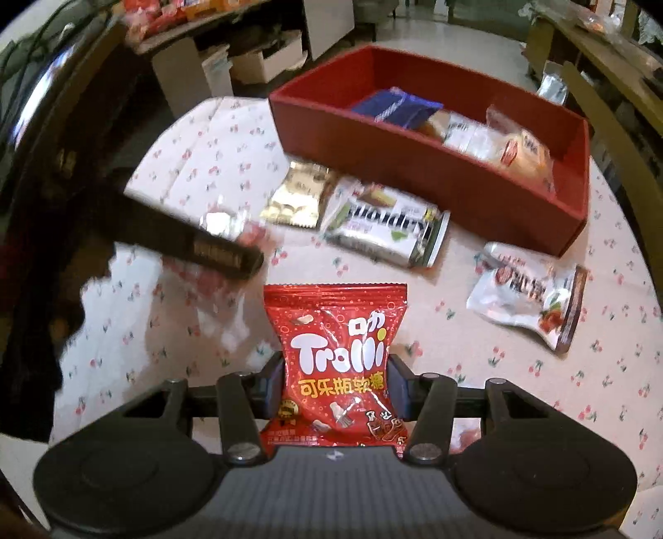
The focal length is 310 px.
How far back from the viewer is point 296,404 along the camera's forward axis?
0.127m

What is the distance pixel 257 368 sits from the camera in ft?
0.633

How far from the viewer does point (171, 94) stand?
16.32 inches

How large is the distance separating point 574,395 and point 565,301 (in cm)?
6.9

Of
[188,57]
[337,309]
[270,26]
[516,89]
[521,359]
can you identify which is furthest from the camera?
[270,26]

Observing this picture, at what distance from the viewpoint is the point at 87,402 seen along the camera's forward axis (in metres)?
0.182

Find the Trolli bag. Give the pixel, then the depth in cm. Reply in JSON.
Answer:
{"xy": [338, 357], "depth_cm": 14.0}

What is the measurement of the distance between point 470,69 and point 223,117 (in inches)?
12.33

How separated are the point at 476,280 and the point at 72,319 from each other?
0.838 feet

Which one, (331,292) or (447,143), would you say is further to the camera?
(447,143)

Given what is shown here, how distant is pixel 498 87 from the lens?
0.824 feet

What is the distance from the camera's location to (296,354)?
0.457 feet

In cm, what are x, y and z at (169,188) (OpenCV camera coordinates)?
(-18.1, -11.1, 29.3)

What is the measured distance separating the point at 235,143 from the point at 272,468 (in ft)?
1.153

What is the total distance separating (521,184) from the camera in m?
0.165

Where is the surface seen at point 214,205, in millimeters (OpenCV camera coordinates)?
(-113, -78, 270)

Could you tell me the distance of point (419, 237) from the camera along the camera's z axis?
0.212 m

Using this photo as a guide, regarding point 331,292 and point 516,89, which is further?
point 516,89
